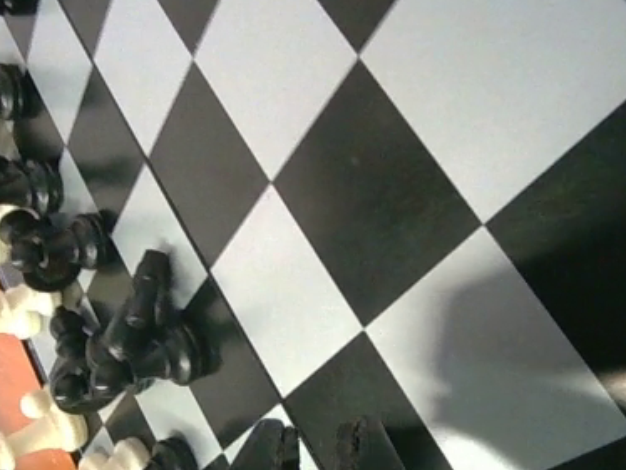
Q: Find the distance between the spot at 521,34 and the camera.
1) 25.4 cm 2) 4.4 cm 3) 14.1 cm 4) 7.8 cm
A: 4
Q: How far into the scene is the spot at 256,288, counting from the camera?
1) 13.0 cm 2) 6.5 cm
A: 1
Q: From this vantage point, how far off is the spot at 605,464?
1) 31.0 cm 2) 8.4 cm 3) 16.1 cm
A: 2
